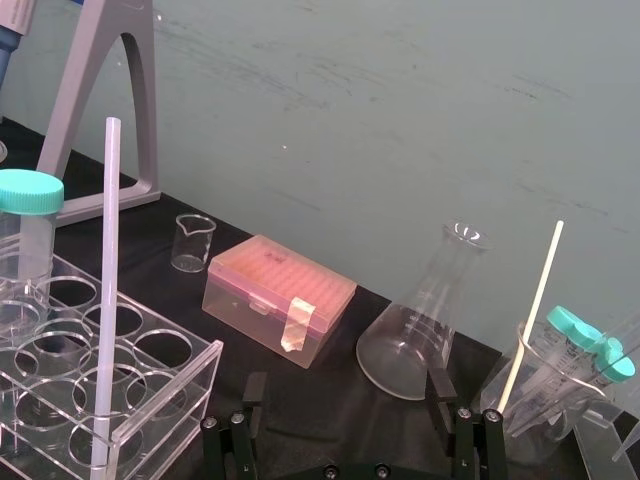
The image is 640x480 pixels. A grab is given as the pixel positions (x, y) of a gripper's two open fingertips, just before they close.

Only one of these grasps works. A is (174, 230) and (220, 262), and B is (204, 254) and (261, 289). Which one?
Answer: A

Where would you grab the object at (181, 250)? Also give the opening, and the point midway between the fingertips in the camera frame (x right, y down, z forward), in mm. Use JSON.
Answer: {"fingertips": [[161, 242], [220, 252]], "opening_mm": 60, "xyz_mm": [-138, 1, 409]}

